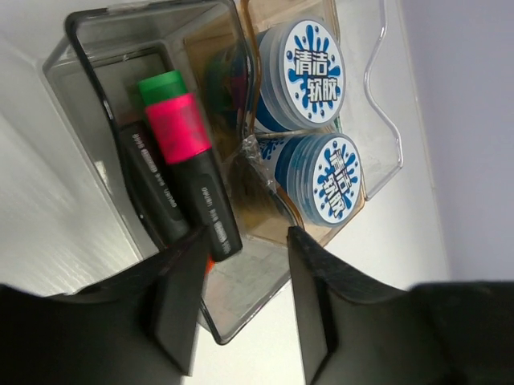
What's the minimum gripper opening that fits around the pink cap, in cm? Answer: 2.6 centimetres
